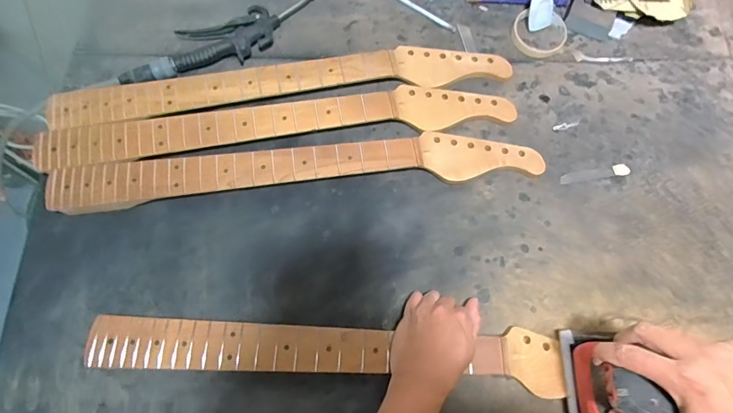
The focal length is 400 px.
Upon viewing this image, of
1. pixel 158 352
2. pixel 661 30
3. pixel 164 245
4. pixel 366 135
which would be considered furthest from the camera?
pixel 661 30

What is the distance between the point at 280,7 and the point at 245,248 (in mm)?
390

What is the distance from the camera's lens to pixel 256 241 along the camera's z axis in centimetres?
52.5

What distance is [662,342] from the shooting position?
1.164 ft

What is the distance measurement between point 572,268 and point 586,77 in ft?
0.988

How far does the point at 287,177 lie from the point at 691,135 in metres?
0.597

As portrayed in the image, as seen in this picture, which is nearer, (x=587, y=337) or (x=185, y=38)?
(x=587, y=337)

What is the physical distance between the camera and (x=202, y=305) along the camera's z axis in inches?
19.69

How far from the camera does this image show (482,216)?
1.819 ft

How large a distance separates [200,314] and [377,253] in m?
0.234

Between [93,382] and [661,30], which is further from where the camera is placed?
[661,30]

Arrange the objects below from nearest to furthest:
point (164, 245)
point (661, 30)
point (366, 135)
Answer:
1. point (164, 245)
2. point (366, 135)
3. point (661, 30)

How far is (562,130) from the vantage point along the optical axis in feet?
1.953

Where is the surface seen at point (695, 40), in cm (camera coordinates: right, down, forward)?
(53.6, -27.0, 65.2)

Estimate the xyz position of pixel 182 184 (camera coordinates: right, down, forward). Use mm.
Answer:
(-240, -29, 522)

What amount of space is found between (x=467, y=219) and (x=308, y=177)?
0.224 metres

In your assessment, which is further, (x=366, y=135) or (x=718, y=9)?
(x=718, y=9)

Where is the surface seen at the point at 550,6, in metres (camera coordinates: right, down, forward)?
(0.286, -0.310, 0.622)

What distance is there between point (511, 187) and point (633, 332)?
248mm

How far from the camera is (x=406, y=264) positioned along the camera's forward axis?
52.8cm

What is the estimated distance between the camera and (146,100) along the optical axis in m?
0.554

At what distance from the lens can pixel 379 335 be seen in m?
0.476

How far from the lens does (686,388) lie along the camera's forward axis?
0.324m
